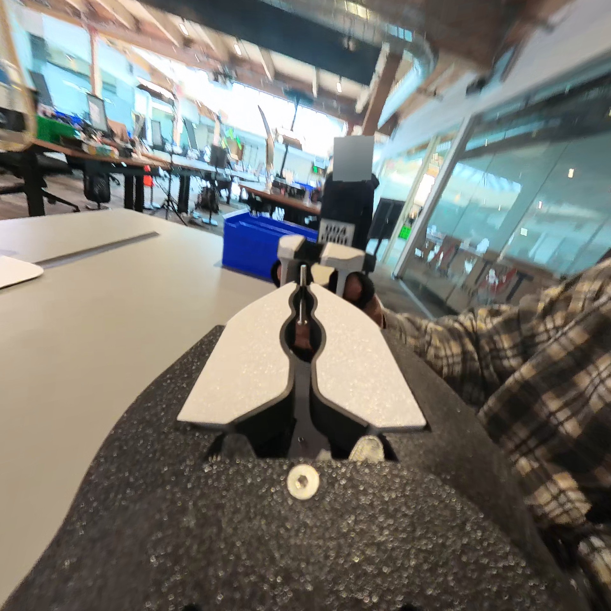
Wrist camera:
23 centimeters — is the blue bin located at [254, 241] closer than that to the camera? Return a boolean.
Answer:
False
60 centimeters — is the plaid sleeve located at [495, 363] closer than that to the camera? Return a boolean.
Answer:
True
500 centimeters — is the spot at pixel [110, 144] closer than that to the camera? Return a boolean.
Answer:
True
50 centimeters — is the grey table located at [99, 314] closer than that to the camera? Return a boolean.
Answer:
True
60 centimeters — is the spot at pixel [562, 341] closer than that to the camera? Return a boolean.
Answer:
True
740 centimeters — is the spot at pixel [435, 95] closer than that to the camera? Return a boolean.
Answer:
True
